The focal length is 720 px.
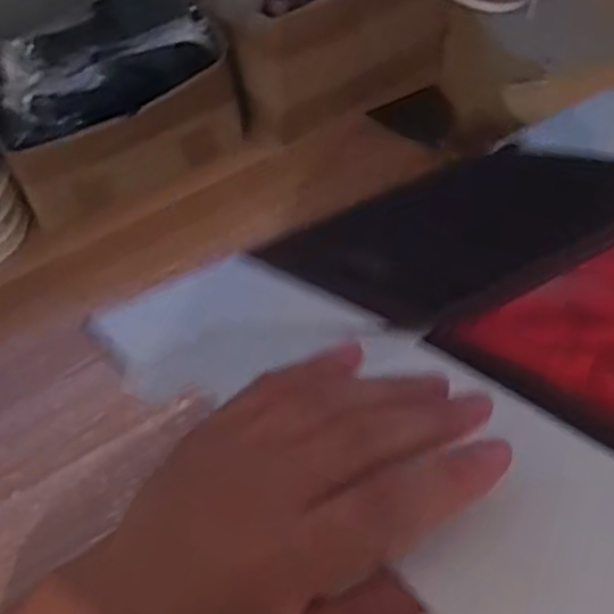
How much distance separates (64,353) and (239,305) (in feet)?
1.096

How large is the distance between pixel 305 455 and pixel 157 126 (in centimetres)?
62.7

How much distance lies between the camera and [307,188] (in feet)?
2.920

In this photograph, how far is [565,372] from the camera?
28.4cm

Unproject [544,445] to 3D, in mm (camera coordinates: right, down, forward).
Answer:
(76, 44, 232)

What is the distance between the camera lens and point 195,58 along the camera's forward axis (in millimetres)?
774

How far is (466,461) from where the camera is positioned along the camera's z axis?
218 mm

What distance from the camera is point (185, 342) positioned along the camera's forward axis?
1.287 ft

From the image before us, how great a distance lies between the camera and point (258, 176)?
0.857m

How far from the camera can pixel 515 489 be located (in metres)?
0.215

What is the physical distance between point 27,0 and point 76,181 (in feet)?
0.841

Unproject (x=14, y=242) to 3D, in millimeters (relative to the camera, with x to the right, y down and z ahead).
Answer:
(-317, -69, 768)

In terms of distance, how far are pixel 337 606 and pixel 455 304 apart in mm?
177

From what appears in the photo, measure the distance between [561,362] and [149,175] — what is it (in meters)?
0.602

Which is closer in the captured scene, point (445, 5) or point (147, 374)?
point (147, 374)

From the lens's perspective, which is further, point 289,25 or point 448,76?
point 448,76

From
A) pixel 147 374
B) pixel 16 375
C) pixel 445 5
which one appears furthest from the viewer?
pixel 445 5

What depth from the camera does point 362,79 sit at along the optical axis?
85.1 cm

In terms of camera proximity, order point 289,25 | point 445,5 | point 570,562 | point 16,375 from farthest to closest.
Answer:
point 445,5 > point 289,25 > point 16,375 > point 570,562

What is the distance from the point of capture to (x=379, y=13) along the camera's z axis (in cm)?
79.9

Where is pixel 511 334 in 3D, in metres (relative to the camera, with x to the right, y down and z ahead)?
(0.088, 0.012, 0.315)

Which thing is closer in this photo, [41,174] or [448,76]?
[41,174]

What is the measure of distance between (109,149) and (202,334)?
426 millimetres
